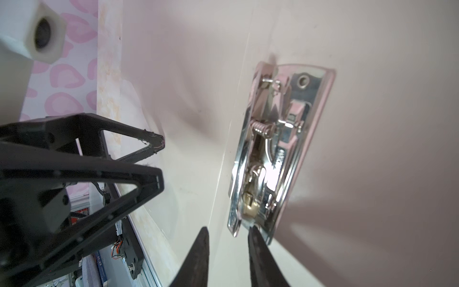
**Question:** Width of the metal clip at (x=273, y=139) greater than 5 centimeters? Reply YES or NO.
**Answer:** NO

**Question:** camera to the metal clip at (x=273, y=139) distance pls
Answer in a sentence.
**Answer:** The range from the camera to the metal clip at (x=273, y=139) is 9.3 centimeters.

